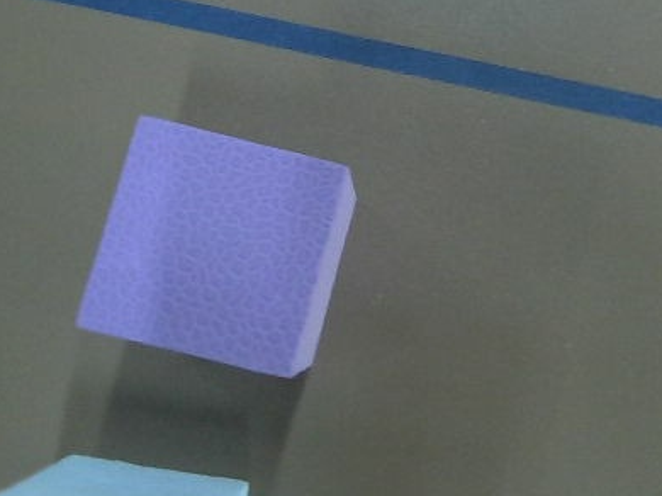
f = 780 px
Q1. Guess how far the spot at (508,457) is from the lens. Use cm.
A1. 26.5 cm.

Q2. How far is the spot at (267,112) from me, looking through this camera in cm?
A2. 27.8 cm.

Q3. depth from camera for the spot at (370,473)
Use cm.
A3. 26.7 cm.

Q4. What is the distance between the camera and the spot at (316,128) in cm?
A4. 27.7 cm.

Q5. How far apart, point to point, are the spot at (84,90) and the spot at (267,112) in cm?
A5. 6.5 cm.

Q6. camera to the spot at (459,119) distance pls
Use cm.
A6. 27.4 cm.

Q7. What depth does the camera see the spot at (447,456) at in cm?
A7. 26.6 cm.

